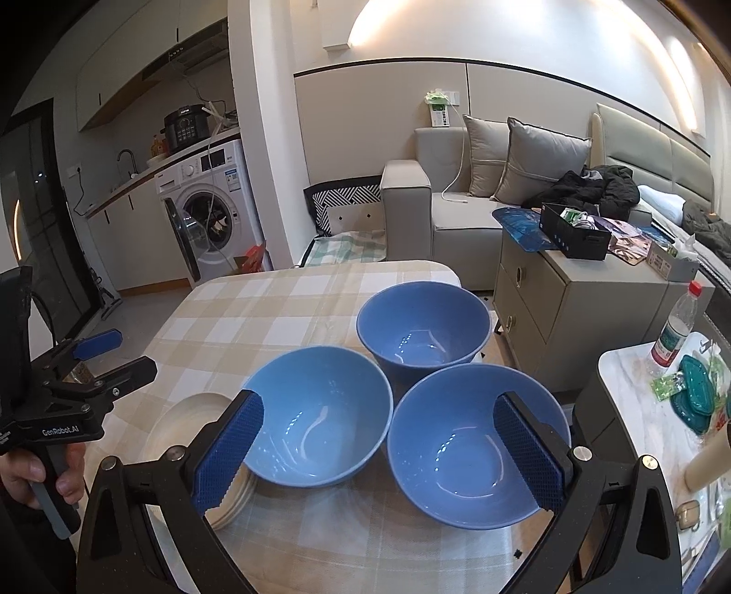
> Tell me the distance between the camera and the spot at (177, 256).
[A] 50.4 cm [B] 87.0 cm [C] 29.2 cm [D] 150.3 cm
D
> Estimate the camera's range to the spot at (326, 404).
[A] 67.7 cm [B] 32.8 cm
B
> Where along the depth axis is the spot at (394, 551), counting from the camera?
[A] 37.3 cm [B] 10.9 cm [C] 20.1 cm [D] 69.1 cm
C
> Could you estimate how far the spot at (511, 516) is from the camera?
[A] 16.3 cm [B] 8.2 cm [C] 11.6 cm
A
> please estimate depth for the spot at (372, 144)
[A] 72.2 cm [B] 301.9 cm [C] 35.3 cm [D] 147.6 cm
D
> Give me the depth of the spot at (496, 172).
[A] 75.4 cm [B] 46.6 cm [C] 196.6 cm [D] 121.7 cm
D
> how far away is the spot at (516, 373) from the camera in this shot
[A] 16.1 cm [B] 10.0 cm [C] 6.2 cm [D] 26.0 cm
D
